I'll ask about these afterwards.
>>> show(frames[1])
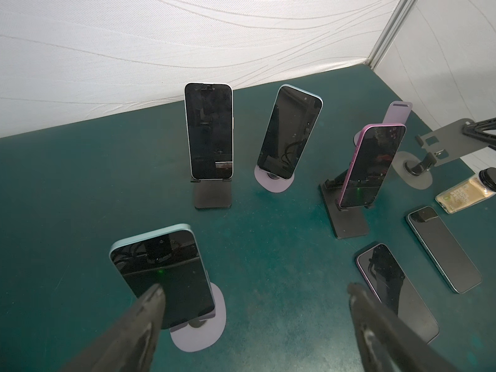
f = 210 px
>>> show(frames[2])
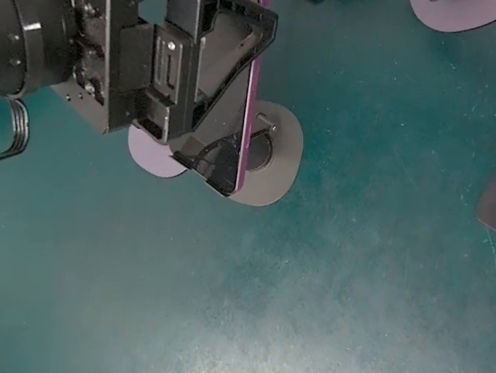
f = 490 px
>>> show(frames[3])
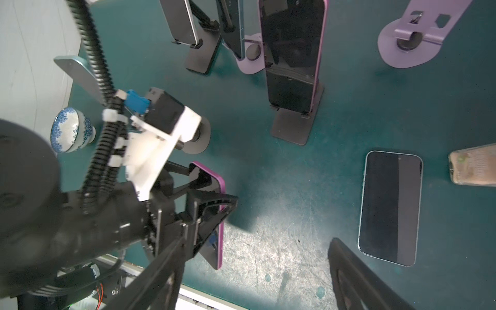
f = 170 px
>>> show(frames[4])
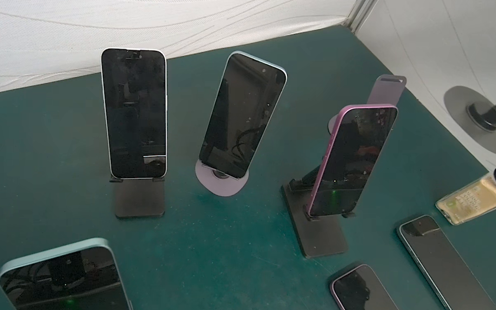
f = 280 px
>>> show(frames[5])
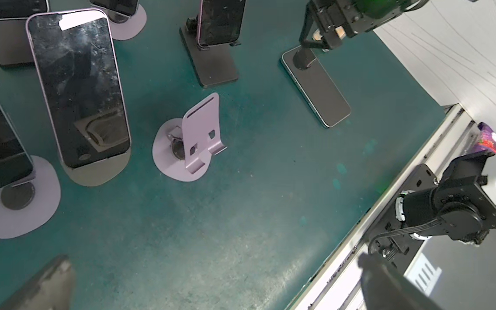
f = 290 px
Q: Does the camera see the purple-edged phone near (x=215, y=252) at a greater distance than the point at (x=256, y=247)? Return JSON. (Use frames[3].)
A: {"answer": false}
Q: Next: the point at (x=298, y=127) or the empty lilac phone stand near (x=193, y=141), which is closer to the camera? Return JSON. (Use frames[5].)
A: {"answer": "empty lilac phone stand near (x=193, y=141)"}
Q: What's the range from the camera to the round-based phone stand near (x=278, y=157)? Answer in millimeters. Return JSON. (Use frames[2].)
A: {"answer_mm": 403}
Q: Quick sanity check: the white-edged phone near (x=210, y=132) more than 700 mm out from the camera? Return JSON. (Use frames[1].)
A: {"answer": false}
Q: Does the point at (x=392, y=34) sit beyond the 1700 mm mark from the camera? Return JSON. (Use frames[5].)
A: {"answer": false}
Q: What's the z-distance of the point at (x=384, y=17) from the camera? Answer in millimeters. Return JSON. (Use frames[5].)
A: {"answer_mm": 355}
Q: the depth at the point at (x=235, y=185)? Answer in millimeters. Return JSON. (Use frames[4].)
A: {"answer_mm": 442}
